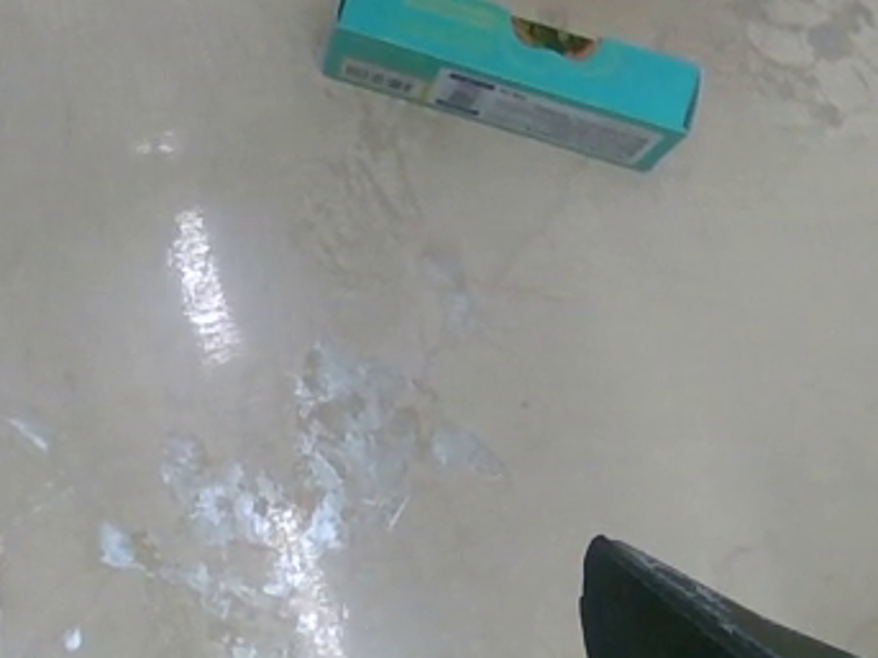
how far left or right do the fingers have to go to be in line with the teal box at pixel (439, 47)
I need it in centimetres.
7.1 centimetres right

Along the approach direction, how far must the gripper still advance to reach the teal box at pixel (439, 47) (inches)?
about 15.2 inches

